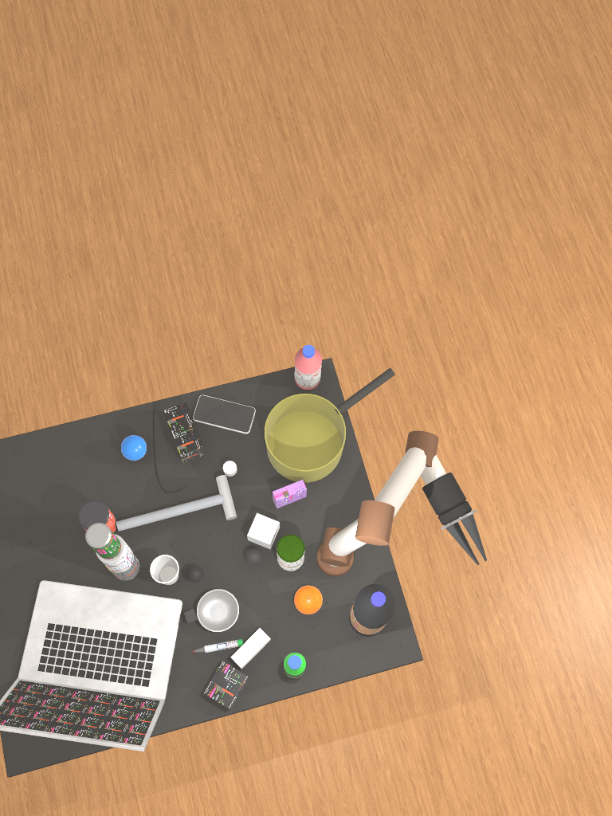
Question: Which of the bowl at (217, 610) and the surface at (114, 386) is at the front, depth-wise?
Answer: The bowl at (217, 610).

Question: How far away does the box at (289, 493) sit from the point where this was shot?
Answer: 2.31 metres.

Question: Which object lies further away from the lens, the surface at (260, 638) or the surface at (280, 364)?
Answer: The farther one is the surface at (280, 364).

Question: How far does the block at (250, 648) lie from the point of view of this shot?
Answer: 2.23 metres or so.

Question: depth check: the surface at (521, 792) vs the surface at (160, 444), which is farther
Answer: The surface at (521, 792), I'd say.

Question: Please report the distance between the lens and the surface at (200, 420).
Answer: About 2.44 metres from the camera.

